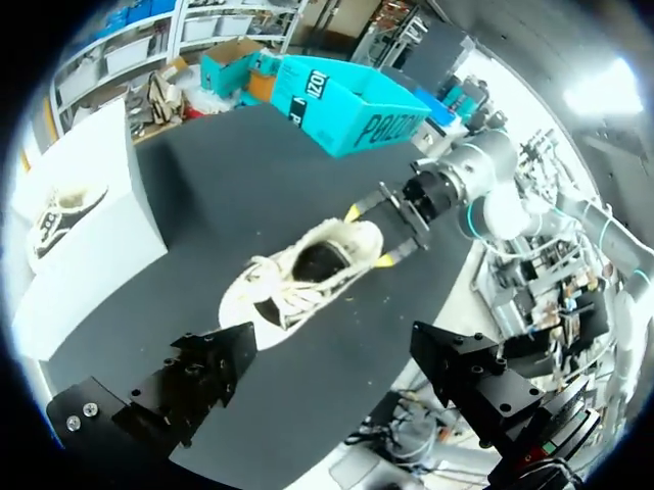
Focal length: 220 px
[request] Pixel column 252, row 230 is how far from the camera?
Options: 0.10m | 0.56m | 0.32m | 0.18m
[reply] 0.32m
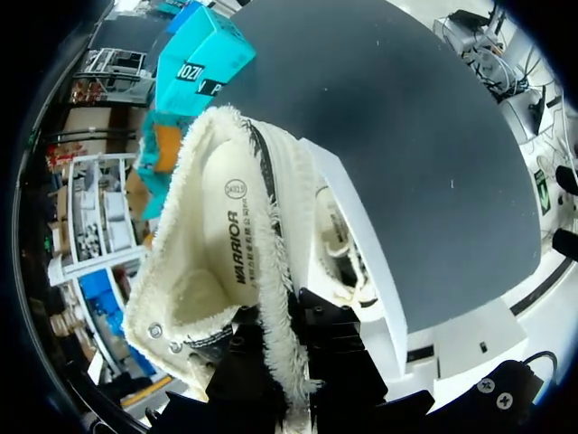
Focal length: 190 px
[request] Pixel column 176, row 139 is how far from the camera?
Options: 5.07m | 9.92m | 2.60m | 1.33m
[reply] 1.33m
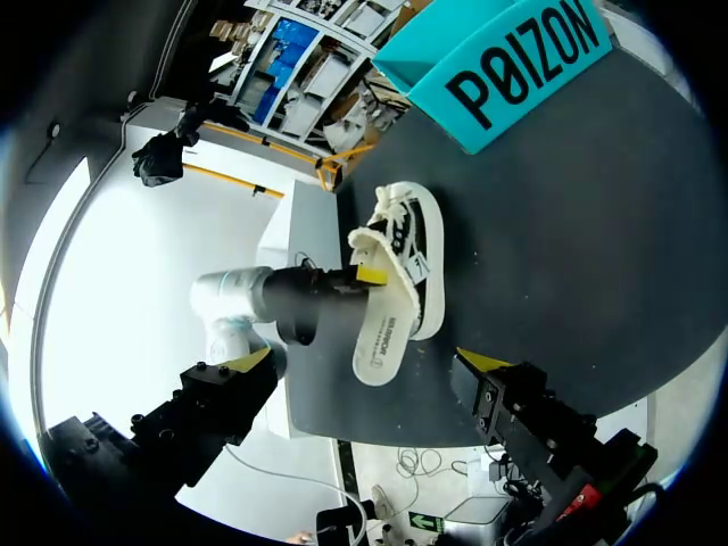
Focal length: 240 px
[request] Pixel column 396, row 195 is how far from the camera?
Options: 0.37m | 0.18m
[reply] 0.37m
